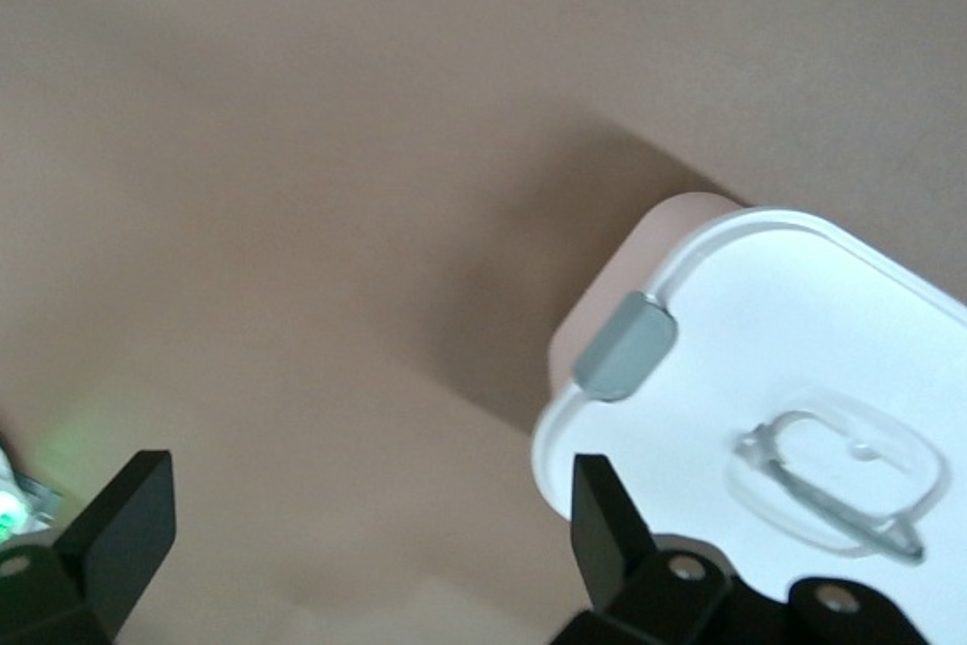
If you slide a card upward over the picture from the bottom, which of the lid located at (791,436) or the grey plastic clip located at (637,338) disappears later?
the grey plastic clip
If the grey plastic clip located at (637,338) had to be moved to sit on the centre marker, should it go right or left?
left
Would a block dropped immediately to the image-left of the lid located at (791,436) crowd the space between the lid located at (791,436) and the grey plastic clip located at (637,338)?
yes
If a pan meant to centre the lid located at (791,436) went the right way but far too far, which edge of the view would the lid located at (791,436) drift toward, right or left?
left
